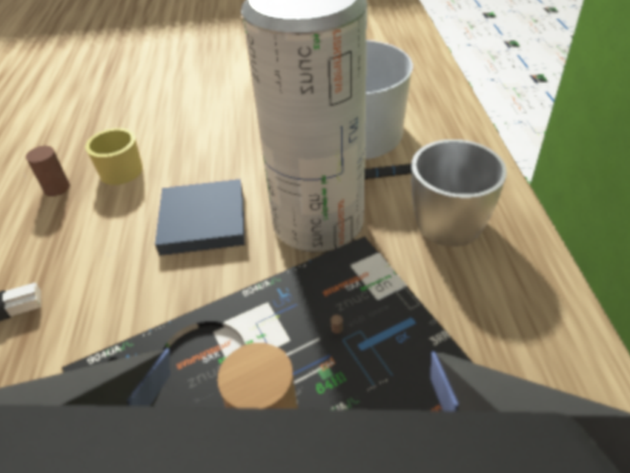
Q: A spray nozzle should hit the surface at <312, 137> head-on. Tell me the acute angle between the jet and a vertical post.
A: 90°.
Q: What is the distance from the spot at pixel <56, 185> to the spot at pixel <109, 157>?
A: 40 mm.
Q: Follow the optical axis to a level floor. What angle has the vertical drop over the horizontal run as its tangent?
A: 46°.
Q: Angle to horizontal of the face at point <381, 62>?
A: 87°.
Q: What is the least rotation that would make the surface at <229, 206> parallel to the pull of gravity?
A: 90°.
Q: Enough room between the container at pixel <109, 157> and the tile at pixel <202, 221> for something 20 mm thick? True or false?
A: True.
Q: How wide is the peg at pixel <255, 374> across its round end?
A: 25 mm.
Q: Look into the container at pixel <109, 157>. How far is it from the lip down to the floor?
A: 22 mm.
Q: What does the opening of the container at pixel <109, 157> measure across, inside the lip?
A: 26 mm.
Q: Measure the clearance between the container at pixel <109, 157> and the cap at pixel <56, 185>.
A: 17 mm.
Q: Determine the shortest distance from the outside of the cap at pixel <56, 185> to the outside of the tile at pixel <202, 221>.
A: 67 mm.
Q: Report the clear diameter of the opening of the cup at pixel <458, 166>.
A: 45 mm.
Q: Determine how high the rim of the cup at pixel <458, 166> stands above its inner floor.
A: 36 mm.
